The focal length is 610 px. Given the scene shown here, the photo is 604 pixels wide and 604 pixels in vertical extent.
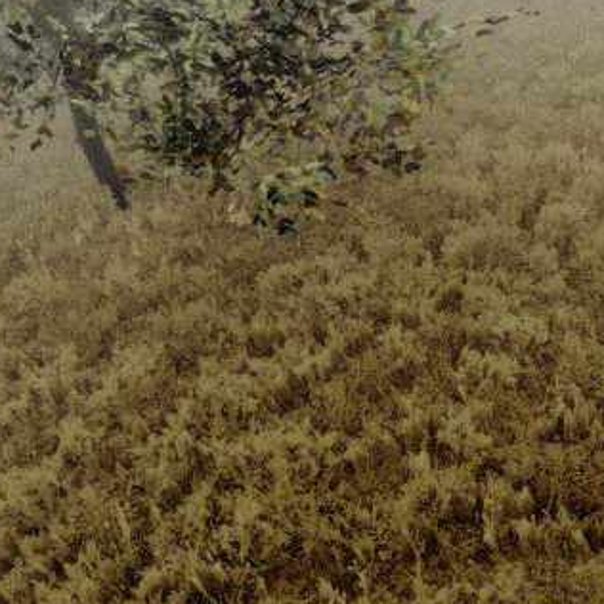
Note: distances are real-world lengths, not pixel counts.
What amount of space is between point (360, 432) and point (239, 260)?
3.71 metres

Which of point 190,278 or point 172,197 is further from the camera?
point 172,197

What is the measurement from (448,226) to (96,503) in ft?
16.2

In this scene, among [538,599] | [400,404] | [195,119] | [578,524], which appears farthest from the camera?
[195,119]

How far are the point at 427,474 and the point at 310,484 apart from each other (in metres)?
0.83

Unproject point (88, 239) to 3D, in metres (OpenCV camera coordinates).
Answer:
(-3.43, -1.02, 9.49)

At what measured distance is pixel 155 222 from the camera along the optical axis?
29.2 feet

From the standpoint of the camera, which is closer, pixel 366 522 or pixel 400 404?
pixel 366 522

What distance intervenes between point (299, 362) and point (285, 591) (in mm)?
2179

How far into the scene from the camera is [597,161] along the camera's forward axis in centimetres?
778

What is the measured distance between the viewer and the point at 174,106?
6.57 m

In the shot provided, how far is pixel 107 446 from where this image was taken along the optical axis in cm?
589

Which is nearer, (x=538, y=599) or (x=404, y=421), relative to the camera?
(x=538, y=599)

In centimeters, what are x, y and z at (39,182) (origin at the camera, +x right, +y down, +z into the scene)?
(-567, -259, 1256)

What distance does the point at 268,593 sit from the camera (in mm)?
4409

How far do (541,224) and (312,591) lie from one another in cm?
471

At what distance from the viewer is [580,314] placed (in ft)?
18.5

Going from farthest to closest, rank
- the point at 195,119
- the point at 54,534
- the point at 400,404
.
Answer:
the point at 195,119 → the point at 400,404 → the point at 54,534

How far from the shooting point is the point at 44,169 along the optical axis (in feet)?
44.9

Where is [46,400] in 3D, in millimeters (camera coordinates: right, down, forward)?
(-2774, 1043, 6504)

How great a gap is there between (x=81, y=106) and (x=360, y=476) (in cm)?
418

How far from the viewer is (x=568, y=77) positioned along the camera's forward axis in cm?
1114

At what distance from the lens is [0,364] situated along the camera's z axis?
6.83 meters
